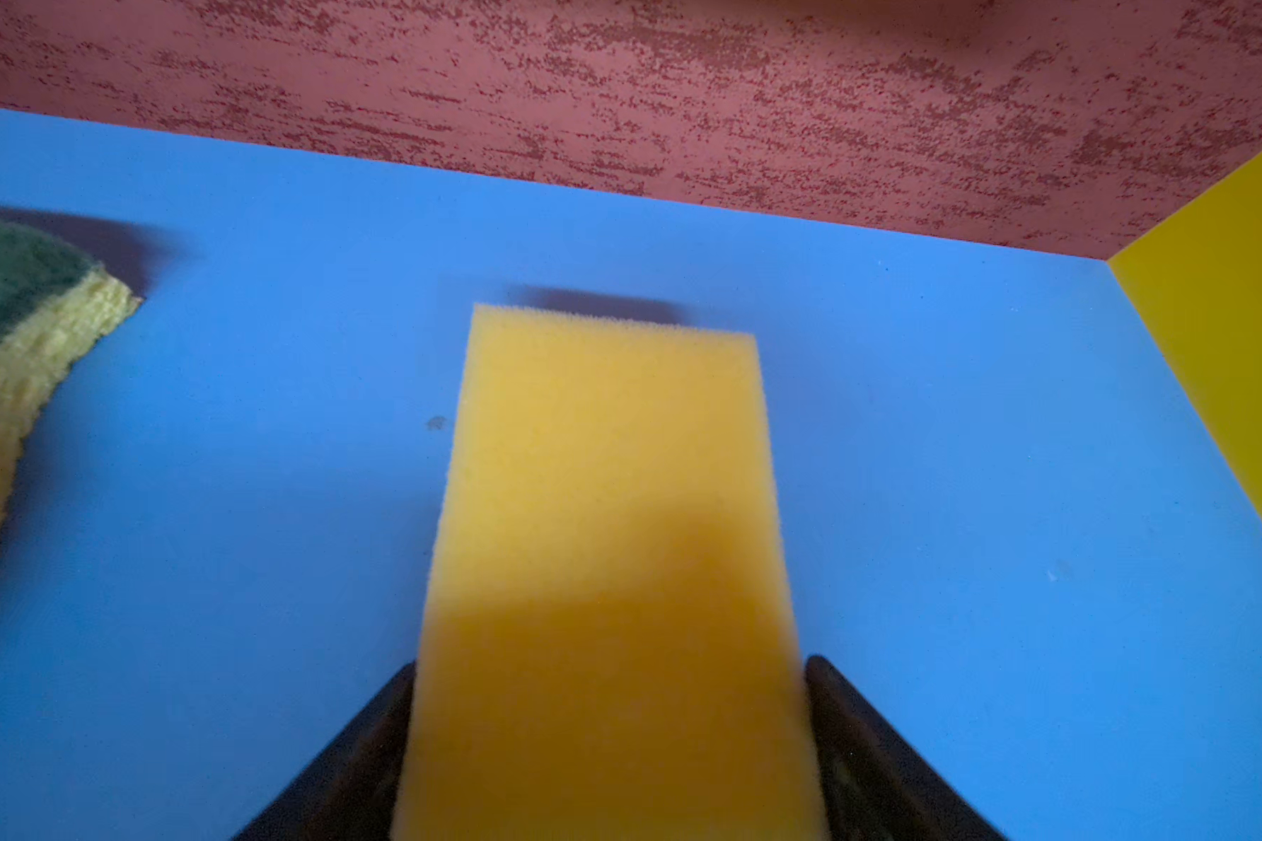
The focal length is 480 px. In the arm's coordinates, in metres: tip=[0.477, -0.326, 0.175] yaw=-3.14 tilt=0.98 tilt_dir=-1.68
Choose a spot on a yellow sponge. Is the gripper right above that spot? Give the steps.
Yellow sponge: at (612, 701)
Spot straight below the gripper: (610, 690)
Gap right in the picture ≈ -0.002 m
Gap up in the picture ≈ -0.002 m
Picture right, in the arm's axes = (cos(yaw), sin(yaw)) = (cos(-3.14), sin(-3.14)) = (-1.000, -0.002)
Picture up, in the arm's axes = (-sin(yaw), cos(yaw)) = (0.002, -1.000)
Move = gap right × picture right + gap up × picture up = -0.002 × (-1.000, -0.002) + (-0.002) × (0.002, -1.000) = (0.002, 0.002) m
Goal = tip + move = (0.477, -0.326) + (0.002, 0.002) = (0.479, -0.324) m
Length of the move = √(0.002² + 0.002²) = 0.003 m
Lined up (within 0.02 m)? 0.003 < 0.02, so yes
